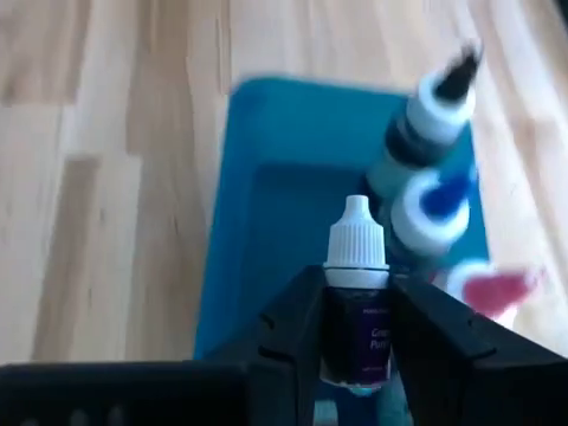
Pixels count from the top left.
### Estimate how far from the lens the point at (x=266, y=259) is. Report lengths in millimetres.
About 224 millimetres.

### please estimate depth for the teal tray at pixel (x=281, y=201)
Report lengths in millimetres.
About 240 millimetres.

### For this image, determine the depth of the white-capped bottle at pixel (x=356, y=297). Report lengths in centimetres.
About 8.9 centimetres.

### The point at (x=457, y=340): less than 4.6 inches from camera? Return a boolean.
True

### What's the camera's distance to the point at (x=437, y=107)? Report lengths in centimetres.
About 15.9 centimetres.

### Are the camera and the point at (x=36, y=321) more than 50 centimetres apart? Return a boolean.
False

